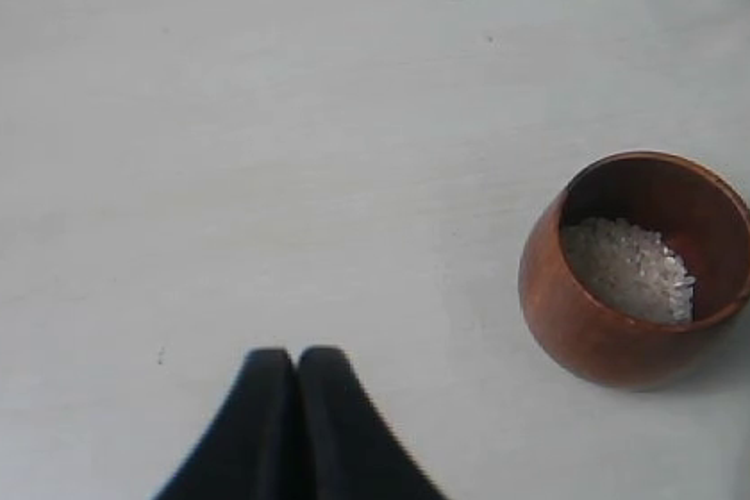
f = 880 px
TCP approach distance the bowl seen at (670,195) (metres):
0.205
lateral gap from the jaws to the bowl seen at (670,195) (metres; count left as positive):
-0.141
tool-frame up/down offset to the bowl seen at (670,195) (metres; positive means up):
-0.048
